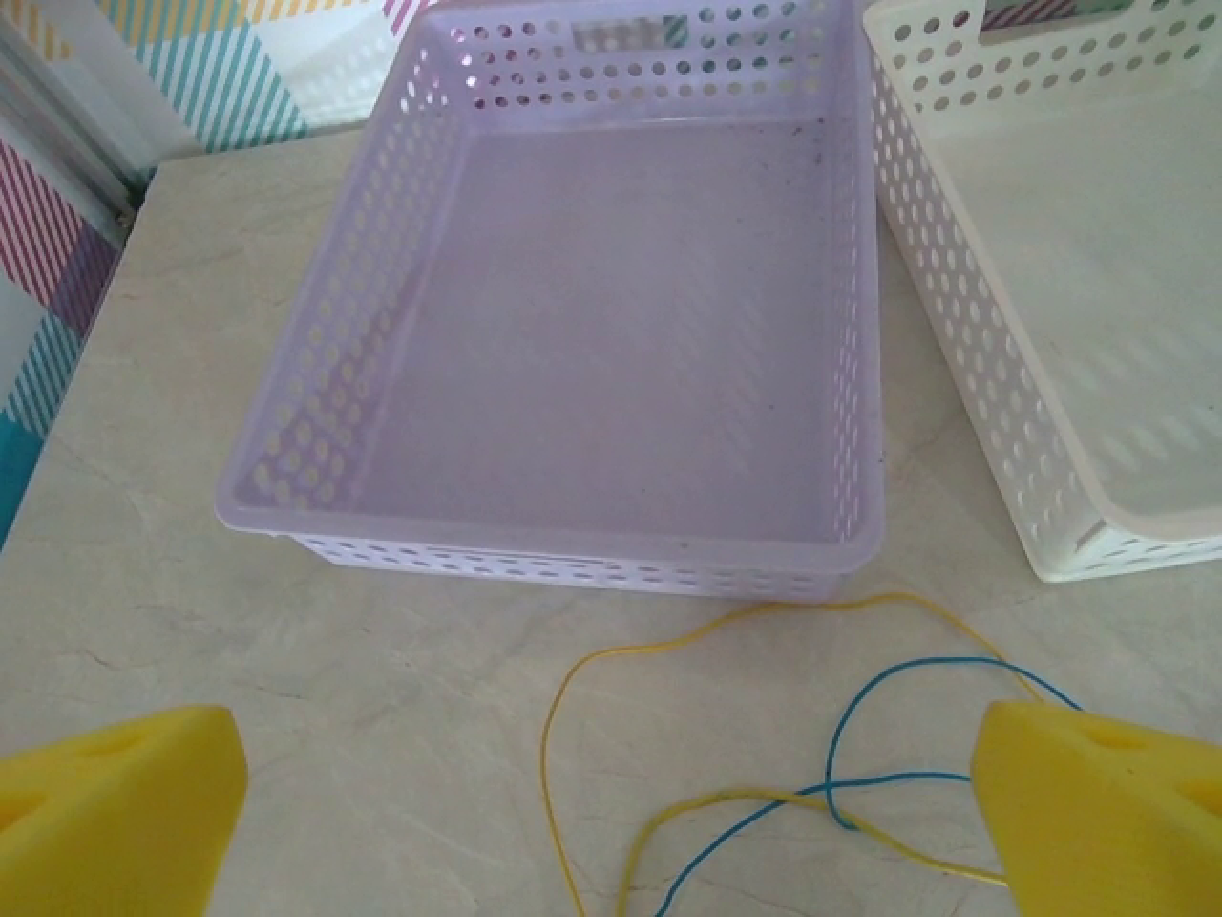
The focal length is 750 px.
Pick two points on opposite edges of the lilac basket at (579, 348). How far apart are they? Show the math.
Physical size ≈ 25.1 cm
Opposite edges: (296, 299), (875, 299)
Size in the image = 875 - 296 = 579 px
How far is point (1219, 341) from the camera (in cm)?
34.1
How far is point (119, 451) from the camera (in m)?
0.427
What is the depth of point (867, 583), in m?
0.319
